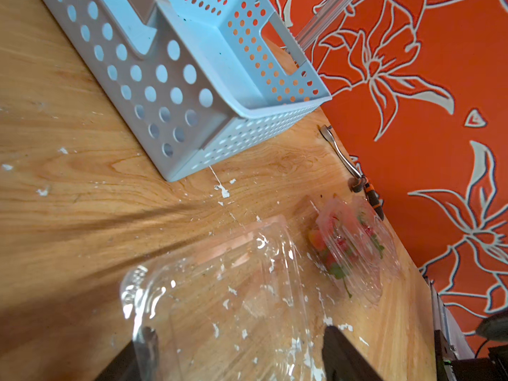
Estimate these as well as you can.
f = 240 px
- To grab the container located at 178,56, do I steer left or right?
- Left
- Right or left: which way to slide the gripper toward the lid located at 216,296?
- Left
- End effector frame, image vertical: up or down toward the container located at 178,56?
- Up
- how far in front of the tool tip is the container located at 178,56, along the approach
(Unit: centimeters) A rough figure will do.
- 9 cm
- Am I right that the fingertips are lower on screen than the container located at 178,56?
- Yes
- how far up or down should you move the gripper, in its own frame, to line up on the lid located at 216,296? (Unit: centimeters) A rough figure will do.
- 4 cm down
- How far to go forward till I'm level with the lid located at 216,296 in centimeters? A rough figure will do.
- 6 cm
